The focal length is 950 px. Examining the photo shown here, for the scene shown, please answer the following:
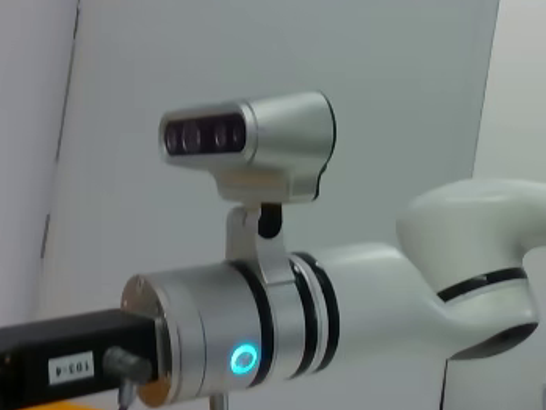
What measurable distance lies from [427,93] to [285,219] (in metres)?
0.18

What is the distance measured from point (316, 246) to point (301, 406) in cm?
14.8

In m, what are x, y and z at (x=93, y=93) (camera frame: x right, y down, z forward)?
(-0.175, -0.110, 0.938)

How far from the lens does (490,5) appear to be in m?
0.85

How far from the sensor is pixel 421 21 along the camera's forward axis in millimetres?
863

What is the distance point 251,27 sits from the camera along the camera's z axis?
2.952 ft

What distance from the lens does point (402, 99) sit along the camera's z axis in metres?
0.87

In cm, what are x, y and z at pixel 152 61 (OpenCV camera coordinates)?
(-11.6, -13.9, 92.4)

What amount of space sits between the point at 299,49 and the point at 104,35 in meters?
0.20

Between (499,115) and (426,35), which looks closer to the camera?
(426,35)

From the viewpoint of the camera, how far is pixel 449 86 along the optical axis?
858mm

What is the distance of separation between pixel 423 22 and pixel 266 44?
148 mm

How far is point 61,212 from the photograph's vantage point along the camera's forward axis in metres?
0.94

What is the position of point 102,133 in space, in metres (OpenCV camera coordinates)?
(-0.166, -0.070, 0.936)

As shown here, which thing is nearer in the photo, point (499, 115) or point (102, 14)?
point (102, 14)

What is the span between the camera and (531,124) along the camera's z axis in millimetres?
2697

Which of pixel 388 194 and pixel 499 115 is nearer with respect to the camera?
pixel 388 194

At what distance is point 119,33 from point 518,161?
1969 mm

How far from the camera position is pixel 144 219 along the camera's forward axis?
0.93 meters

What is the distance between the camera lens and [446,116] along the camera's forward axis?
2.819ft

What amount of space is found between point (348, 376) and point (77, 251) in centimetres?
29.0
